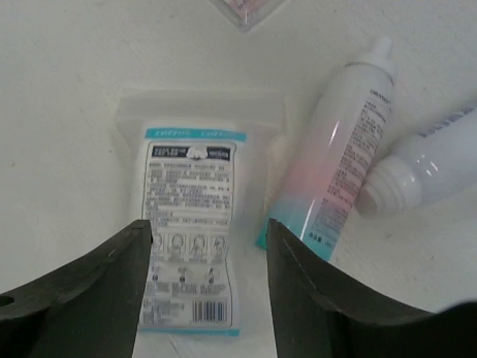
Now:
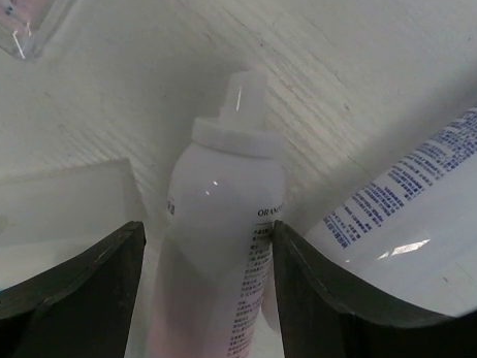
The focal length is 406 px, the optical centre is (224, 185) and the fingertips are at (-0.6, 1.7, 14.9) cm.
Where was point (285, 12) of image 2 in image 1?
[391, 32]
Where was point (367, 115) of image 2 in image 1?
[436, 93]
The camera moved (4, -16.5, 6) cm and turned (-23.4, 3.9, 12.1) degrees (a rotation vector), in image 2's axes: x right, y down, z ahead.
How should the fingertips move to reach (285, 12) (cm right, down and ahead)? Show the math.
Match in image 1: (391, 32)
Lens distortion: small
With the camera's turn undone = (391, 32) rotated by (23.4, -3.9, -12.1) degrees = (340, -242)
Disparity in y = -242 - 12 = -254 px
Pixels from centre = -242 - 185 = -427 px
Depth = (focal length * move down - pixels from centre * move ahead) / disparity = (406 * (-16.5) - (-427) * 6) / (-254) = (-6699 - (-2562)) / (-254) = -4137 / (-254) = 16.3 cm
Right of the camera = (x - centre x) * depth / focal length = (285 - 224) * 16.3 / 406 = 2.4 cm
Down from the camera = (y - centre y) * depth / focal length = (12 - 185) * 16.3 / 406 = -6.9 cm
Offset = (right, down, depth) - fingertips = (2.4, -6.9, 16.3) - (-0.6, 1.7, 14.9) = (3.0, -8.6, 1.4) cm
Would the fingertips close on that exact spot? no
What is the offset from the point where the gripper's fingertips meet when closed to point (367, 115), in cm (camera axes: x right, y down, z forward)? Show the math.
Match in image 1: (436, 93)
Lens distortion: small
With the camera's turn undone = (436, 93) rotated by (23.4, -3.9, -12.1) degrees = (398, -156)
Disparity in y = -156 - 115 = -271 px
Pixels from centre = -156 - 185 = -341 px
Depth = (focal length * move down - pixels from centre * move ahead) / disparity = (406 * (-16.5) - (-341) * 6) / (-271) = (-6699 - (-2046)) / (-271) = -4653 / (-271) = 17.2 cm
Right of the camera = (x - centre x) * depth / focal length = (367 - 224) * 17.2 / 406 = 6.1 cm
Down from the camera = (y - centre y) * depth / focal length = (115 - 185) * 17.2 / 406 = -3.0 cm
Offset = (right, down, depth) - fingertips = (6.1, -3.0, 17.2) - (-0.6, 1.7, 14.9) = (6.7, -4.7, 2.3) cm
Would the fingertips close on that exact spot? no
